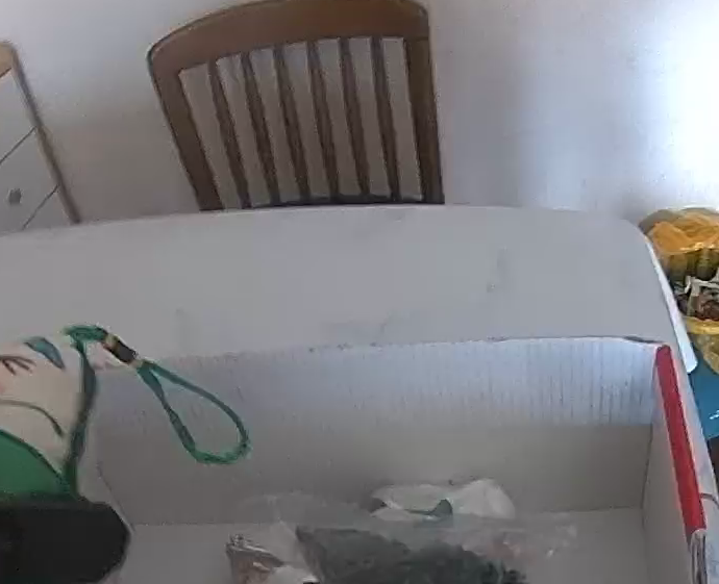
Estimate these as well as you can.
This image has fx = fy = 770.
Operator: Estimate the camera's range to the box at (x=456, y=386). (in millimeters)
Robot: Close to 324 mm.
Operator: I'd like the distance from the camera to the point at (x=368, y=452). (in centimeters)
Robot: Depth: 35.1 cm.
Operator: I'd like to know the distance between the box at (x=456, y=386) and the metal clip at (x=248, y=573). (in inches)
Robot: It comes to 4.8 in.
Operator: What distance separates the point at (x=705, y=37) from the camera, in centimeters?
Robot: About 112.9 cm from the camera.
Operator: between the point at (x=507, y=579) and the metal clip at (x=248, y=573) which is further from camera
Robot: the metal clip at (x=248, y=573)
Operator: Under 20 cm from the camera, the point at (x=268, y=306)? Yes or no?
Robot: No.
